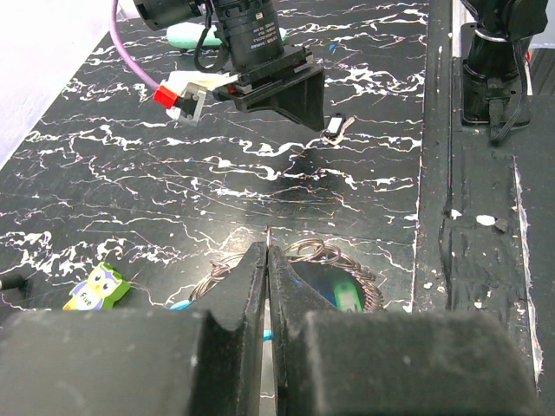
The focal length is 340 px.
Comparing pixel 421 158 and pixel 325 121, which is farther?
pixel 325 121

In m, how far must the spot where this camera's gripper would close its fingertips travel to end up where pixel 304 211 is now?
0.26

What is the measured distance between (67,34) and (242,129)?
0.52 m

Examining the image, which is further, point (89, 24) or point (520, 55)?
point (89, 24)

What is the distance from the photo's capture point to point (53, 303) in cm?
42.7

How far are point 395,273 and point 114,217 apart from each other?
0.38 meters

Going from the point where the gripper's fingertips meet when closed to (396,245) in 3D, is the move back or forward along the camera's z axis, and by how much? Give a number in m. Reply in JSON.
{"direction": "forward", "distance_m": 0.206}

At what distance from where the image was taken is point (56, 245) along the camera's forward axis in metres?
0.48

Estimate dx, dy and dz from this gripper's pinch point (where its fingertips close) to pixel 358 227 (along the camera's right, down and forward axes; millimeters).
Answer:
(99, 0, 227)

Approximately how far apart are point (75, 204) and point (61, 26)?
0.45 metres

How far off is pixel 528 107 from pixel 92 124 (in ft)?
2.19

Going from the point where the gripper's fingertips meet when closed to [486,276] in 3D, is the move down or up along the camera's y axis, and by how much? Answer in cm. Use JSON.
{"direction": "down", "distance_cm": 4.4}

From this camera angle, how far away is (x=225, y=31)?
0.32m

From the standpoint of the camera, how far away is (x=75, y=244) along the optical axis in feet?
1.54

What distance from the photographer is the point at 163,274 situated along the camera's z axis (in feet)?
1.34

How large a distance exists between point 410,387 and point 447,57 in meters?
0.57

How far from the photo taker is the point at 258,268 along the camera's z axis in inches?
4.58

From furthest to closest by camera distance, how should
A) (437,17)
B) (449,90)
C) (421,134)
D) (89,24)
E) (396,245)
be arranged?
(89,24) > (437,17) > (449,90) > (421,134) > (396,245)

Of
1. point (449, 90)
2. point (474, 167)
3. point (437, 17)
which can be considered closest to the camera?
point (474, 167)

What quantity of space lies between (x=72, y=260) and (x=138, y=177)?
0.481ft

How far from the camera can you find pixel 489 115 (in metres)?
0.40

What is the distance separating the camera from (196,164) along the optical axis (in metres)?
0.49

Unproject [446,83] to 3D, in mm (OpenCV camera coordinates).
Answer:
(239, -174, 460)

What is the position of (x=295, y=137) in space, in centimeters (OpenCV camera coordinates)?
(3.3, -10.2, 47.1)

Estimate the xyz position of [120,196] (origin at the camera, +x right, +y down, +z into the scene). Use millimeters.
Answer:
(-222, -21, 498)

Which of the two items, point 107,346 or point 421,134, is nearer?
point 107,346

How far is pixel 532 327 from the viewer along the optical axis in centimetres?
28.8
